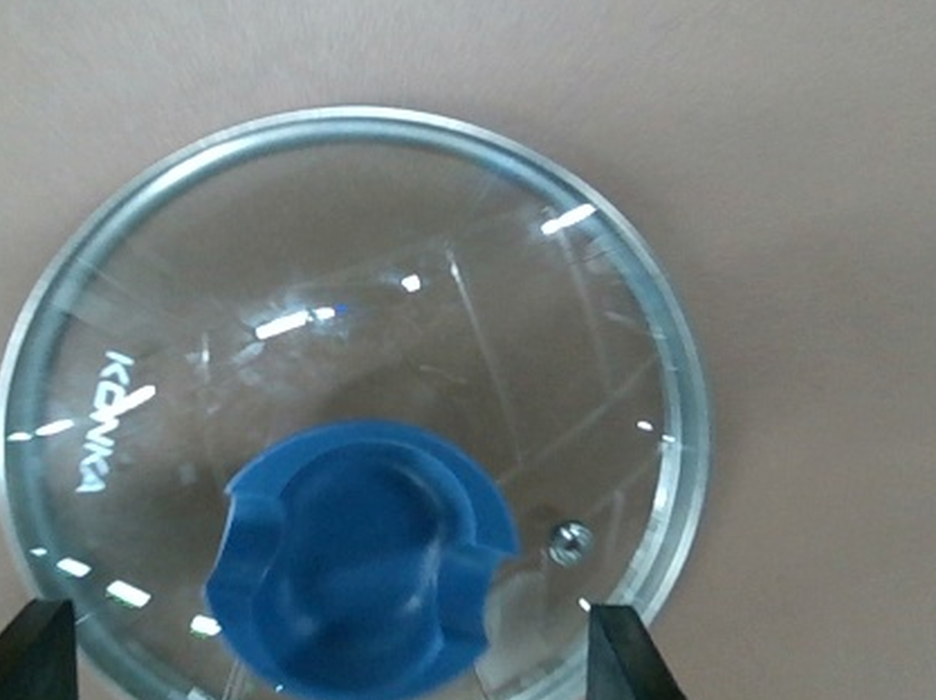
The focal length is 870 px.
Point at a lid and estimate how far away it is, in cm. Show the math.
Position in the image: (351, 407)
Opposite edges: (123, 692), (582, 181)
Span in pixels = sqrt((582 - 123)^2 + (692 - 181)^2) = 687 px
Physical span ≈ 17.3 cm
Distance from the camera = focal length * physical span / span in pixels = 870 * 17.3 / 687 = 21.9 cm
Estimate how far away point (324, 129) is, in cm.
19.7
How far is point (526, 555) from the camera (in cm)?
22.1
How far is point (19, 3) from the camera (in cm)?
19.0
